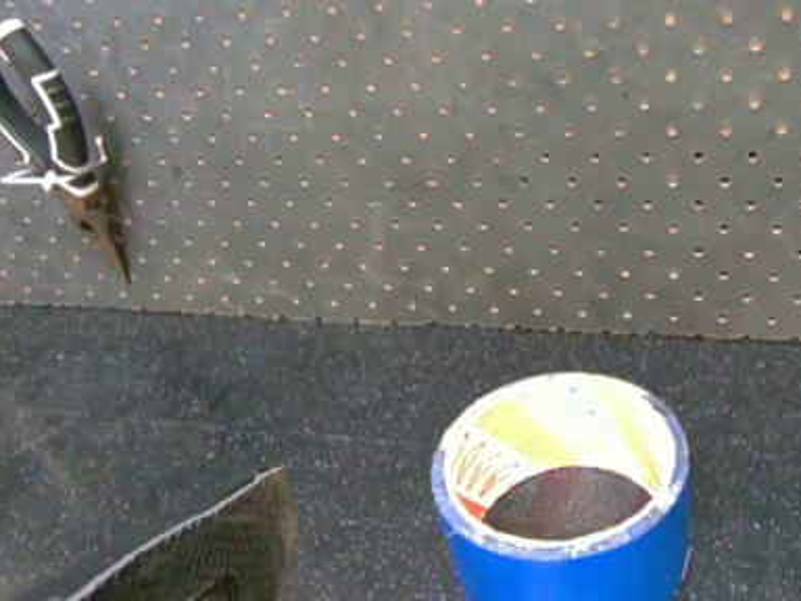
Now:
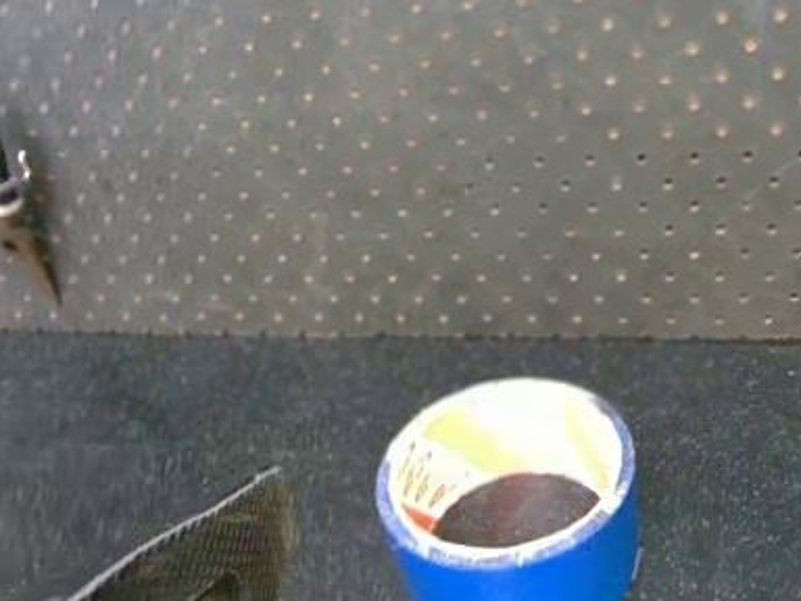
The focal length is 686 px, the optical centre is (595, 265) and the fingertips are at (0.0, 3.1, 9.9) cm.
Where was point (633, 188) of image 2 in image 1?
[688, 186]
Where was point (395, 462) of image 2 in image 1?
[449, 449]
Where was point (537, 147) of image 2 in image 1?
[593, 142]
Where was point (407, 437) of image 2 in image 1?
[462, 425]
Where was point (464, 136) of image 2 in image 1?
[521, 129]
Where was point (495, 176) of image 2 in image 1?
[550, 170]
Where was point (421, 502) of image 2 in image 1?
[472, 491]
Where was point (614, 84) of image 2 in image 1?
[674, 80]
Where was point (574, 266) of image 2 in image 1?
[626, 262]
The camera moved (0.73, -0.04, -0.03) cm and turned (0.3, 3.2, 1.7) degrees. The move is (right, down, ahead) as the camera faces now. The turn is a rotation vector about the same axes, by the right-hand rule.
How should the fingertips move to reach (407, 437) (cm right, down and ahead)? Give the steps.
In image 1: (462, 425)
Lens distortion: small
With the camera's turn undone = (462, 425) rotated by (-0.3, -3.2, -1.7) degrees = (427, 435)
Parallax in x = 427 - 407 = 20 px
Pixels from centre = 427 - 595 = -168 px
Depth = (focal length * move right - pixels from centre * move ahead) / parallax = (686 * 0.73 - (-168) * (-0.03)) / 20 = (500.78 - 5.04) / 20 = 495.74 / 20 = 24.8 cm
Right of the camera = (x - centre x) * depth / focal length = (407 - 595) * 24.8 / 686 = -6.8 cm
Down from the camera = (y - centre y) * depth / focal length = (437 - 265) * 24.8 / 686 = 6.2 cm
Offset = (right, down, depth) - fingertips = (-6.8, 6.2, 24.8) - (0.0, 3.1, 9.9) = (-6.8, 3.1, 14.9) cm
Would closing now pinch that exact spot? no
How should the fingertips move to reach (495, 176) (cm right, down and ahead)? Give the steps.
In image 1: (550, 170)
Lens distortion: small
With the camera's turn undone = (550, 170) rotated by (-0.3, -3.2, -1.7) degrees = (509, 175)
Parallax in x = 509 - 495 = 14 px
Pixels from centre = 509 - 595 = -86 px
Depth = (focal length * move right - pixels from centre * move ahead) / parallax = (686 * 0.73 - (-86) * (-0.03)) / 14 = (500.78 - 2.58) / 14 = 498.2 / 14 = 35.6 cm
Right of the camera = (x - centre x) * depth / focal length = (495 - 595) * 35.6 / 686 = -5.2 cm
Down from the camera = (y - centre y) * depth / focal length = (176 - 265) * 35.6 / 686 = -4.6 cm
Offset = (right, down, depth) - fingertips = (-5.2, -4.6, 35.6) - (0.0, 3.1, 9.9) = (-5.2, -7.7, 25.7) cm
Would closing now pinch that exact spot? no
